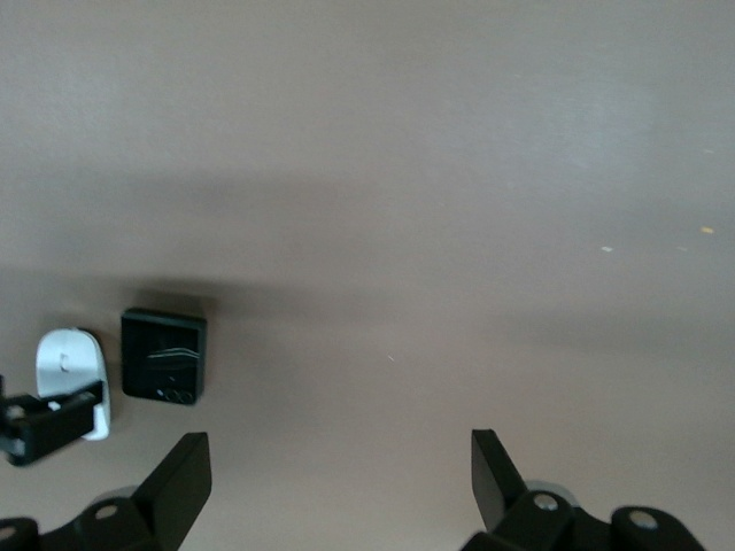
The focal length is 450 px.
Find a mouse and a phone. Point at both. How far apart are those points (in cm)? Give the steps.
Mouse: pixel (72, 371), depth ≈ 39.4 cm
Phone: pixel (164, 354), depth ≈ 39.4 cm
Offset across the image ≈ 8.5 cm
Depth offset = 39.4 - 39.4 = 0.0 cm
Distance = √(offset across the image² + depth offset²) = √(8.5² + 0.0²) = 8.5 cm
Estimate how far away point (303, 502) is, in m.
0.451
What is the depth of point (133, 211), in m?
0.379
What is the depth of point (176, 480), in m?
0.123
